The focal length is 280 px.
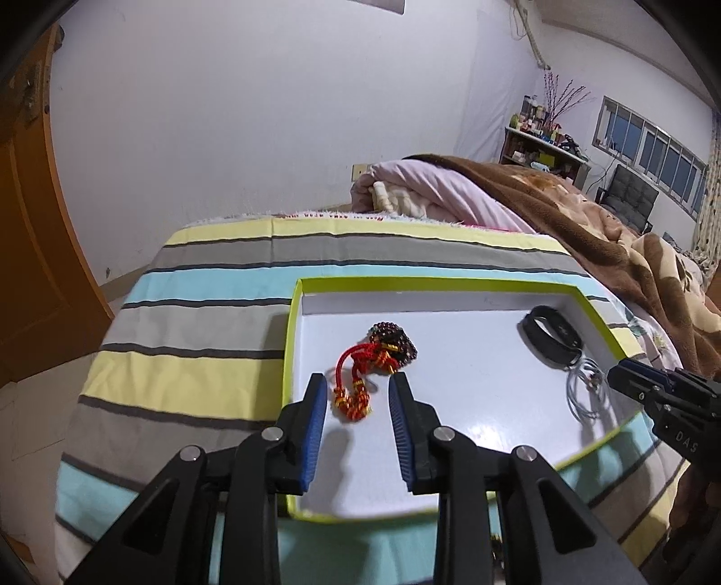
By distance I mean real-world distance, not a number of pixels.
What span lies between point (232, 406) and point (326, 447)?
0.203 ft

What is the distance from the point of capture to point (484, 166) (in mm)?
599

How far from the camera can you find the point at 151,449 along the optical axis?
0.114m

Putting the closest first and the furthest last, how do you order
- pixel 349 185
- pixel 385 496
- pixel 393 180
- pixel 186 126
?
pixel 385 496
pixel 393 180
pixel 186 126
pixel 349 185

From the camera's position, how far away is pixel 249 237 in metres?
0.285

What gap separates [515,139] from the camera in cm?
173.0

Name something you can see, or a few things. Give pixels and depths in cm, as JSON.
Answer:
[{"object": "striped bed cover", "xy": [189, 324], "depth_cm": 18.9}, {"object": "shallow box", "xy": [295, 342], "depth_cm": 15.8}]

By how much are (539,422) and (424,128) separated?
163.0 centimetres

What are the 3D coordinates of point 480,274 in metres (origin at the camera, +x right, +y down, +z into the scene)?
(0.133, -0.037, 0.274)

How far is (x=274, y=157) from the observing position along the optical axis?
1002 millimetres

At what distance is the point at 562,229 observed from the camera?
0.504 m

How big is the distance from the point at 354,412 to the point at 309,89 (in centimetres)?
121.7

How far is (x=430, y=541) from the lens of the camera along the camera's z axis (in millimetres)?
101

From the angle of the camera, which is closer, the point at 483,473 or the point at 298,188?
the point at 483,473

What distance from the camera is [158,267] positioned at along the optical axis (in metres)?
0.237

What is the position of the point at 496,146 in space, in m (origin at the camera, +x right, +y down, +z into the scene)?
(1.143, -1.329, 1.762)

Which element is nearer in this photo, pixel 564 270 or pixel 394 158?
pixel 564 270

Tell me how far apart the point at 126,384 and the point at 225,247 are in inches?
6.94
